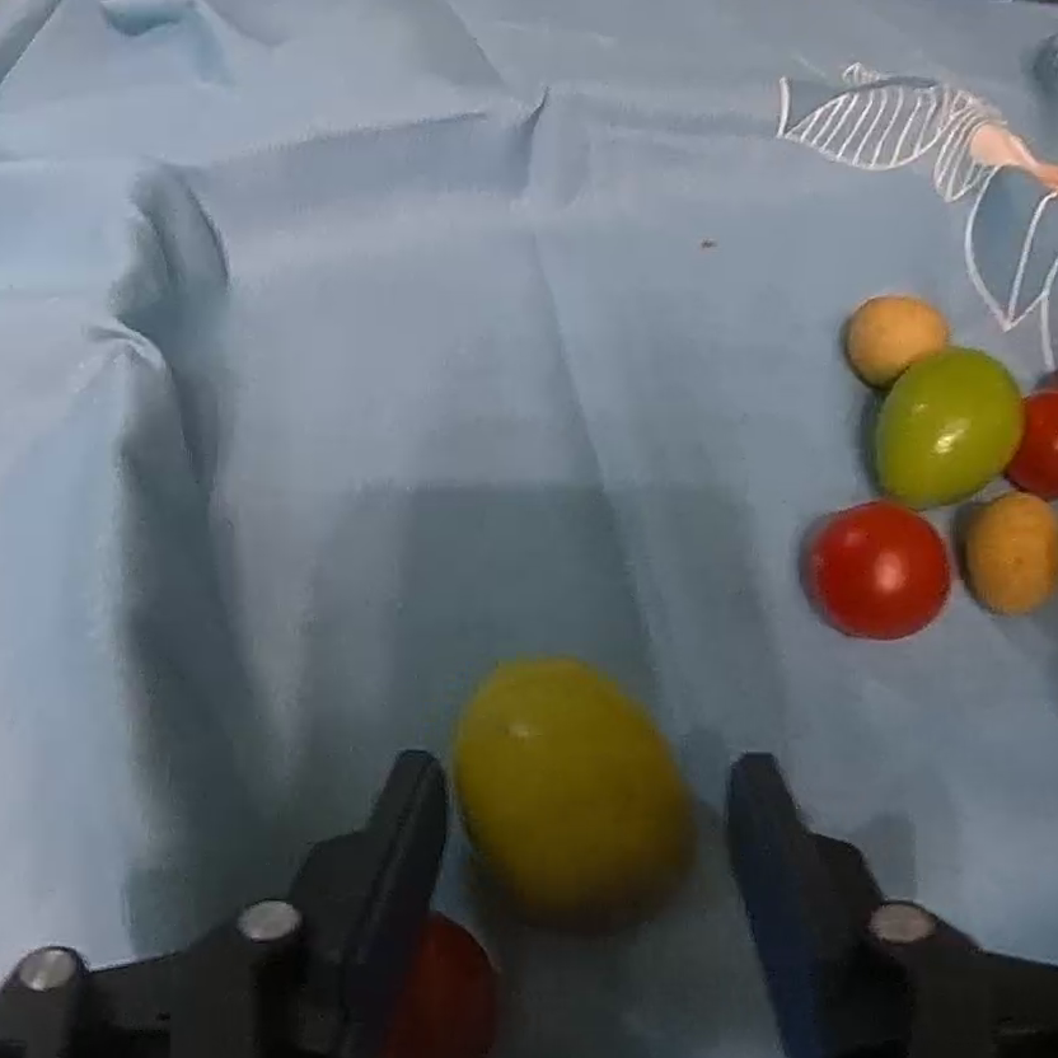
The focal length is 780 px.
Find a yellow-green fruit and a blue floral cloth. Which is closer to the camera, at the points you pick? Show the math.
Yellow-green fruit: at (574, 803), depth ≈ 10.1 cm
Blue floral cloth: at (345, 319), depth ≈ 18.1 cm
Depths: 10.1 < 18.1
Closer to the camera: yellow-green fruit
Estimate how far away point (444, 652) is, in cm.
14.4
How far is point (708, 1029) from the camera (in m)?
0.12
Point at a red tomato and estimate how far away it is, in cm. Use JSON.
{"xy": [446, 1006], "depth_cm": 9.8}
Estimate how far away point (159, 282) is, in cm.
14.8
